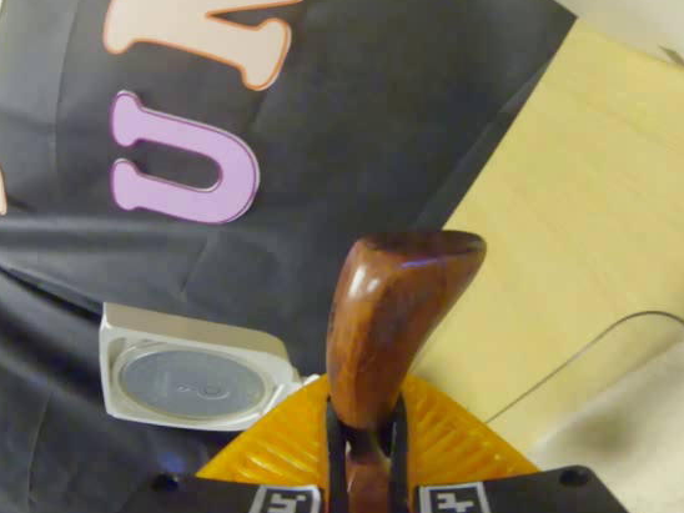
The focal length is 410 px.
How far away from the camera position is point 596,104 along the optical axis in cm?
35.2

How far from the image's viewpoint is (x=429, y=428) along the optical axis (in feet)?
0.343

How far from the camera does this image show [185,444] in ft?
2.900

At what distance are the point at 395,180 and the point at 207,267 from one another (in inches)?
16.55

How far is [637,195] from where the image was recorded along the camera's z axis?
0.286 meters

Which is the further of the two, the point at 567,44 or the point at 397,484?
the point at 567,44

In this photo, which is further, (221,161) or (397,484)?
(221,161)

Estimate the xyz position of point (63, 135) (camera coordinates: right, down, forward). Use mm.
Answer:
(-541, -239, 596)

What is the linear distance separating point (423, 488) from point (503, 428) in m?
0.346

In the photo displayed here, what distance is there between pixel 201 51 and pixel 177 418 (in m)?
0.608

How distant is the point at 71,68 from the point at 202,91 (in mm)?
273

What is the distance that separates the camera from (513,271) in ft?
1.407

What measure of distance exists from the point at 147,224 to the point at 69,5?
0.506 metres

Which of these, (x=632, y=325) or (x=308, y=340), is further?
(x=308, y=340)

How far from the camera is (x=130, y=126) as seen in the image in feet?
1.930

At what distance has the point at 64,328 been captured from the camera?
77.2 cm

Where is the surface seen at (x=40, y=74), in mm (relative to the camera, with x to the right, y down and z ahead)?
(-576, -355, 511)

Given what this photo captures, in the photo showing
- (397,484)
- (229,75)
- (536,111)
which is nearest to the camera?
(397,484)

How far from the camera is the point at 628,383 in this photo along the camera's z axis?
0.245 metres

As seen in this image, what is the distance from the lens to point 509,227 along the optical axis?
0.459m

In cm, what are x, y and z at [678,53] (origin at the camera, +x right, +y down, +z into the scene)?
(28.2, -18.3, 20.2)

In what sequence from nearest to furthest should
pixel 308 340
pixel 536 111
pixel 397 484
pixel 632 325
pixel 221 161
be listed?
pixel 397 484 < pixel 632 325 < pixel 536 111 < pixel 221 161 < pixel 308 340

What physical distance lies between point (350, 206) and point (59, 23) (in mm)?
670
